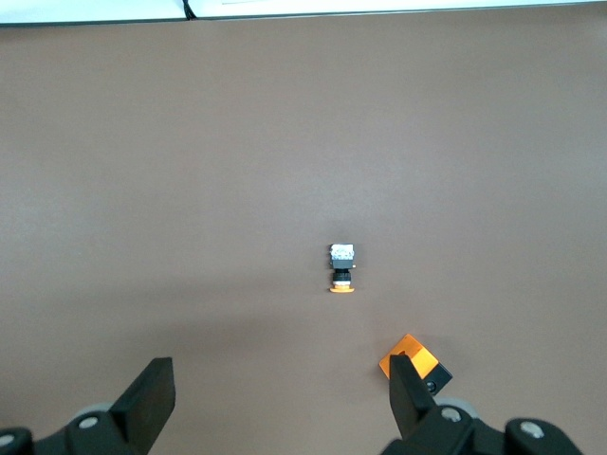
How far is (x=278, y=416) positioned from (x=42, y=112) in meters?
0.627

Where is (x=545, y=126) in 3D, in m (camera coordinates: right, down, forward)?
(0.407, -0.174, 0.617)

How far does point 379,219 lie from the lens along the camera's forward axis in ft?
1.996

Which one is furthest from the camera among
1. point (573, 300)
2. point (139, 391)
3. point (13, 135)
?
point (573, 300)

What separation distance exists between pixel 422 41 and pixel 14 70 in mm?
663

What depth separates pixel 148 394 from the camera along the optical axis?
0.410 feet

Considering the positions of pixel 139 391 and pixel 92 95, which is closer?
pixel 139 391

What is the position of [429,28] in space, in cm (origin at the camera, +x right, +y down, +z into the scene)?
(20.6, -33.4, 60.7)

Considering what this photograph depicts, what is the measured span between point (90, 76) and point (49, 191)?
0.650 ft

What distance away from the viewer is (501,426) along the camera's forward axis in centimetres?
61.9

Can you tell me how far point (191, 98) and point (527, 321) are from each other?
676mm

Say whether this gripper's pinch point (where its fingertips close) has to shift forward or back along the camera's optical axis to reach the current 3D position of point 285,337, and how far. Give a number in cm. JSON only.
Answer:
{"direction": "forward", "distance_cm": 44.0}

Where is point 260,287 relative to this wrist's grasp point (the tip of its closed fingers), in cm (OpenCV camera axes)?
(-6.4, 3.6, 43.8)

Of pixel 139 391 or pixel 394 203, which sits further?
pixel 394 203

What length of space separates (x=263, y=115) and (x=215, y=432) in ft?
1.732

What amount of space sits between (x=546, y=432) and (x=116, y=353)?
25.19 inches

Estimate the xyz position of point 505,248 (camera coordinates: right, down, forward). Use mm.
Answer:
(337, 34, 616)

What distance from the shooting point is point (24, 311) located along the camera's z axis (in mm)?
586

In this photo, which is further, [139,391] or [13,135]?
[13,135]

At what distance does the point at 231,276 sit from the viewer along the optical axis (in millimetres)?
600

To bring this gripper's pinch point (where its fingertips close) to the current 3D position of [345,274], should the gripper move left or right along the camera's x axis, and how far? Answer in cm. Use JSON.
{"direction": "right", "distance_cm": 7.4}

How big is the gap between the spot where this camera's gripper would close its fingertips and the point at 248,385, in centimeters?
48.8

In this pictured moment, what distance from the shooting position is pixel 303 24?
600 millimetres

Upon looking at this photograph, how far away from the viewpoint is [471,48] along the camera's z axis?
0.611 metres

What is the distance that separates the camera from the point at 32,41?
58.3cm

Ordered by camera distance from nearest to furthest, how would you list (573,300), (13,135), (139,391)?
1. (139,391)
2. (13,135)
3. (573,300)

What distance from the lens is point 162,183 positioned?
594 millimetres
